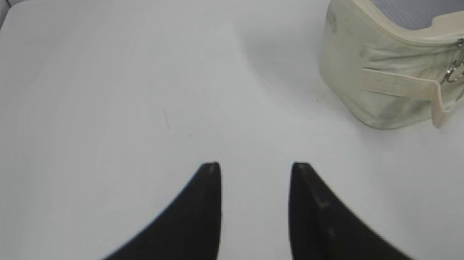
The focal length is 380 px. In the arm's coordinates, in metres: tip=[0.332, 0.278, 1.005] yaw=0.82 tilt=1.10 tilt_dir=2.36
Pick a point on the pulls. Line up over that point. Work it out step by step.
Pulls: at (461, 63)
Going straight down, the gripper lands: below the picture
Gap right in the picture ≈ 0.218 m
Gap up in the picture ≈ 0.221 m
Picture right, in the arm's axes = (cos(yaw), sin(yaw)) = (cos(0.82), sin(0.82)) = (0.682, 0.731)
Picture up, in the arm's axes = (-sin(yaw), cos(yaw)) = (-0.731, 0.682)
Move = gap right × picture right + gap up × picture up = 0.218 × (0.682, 0.731) + 0.221 × (-0.731, 0.682) = (-0.013, 0.310) m
Goal = tip + move = (0.332, 0.278) + (-0.013, 0.310) = (0.319, 0.588) m
Length of the move = √((-0.013)² + 0.310²) = 0.310 m
Lined up already (within 0.02 m)? 0.310 ≥ 0.02, so no
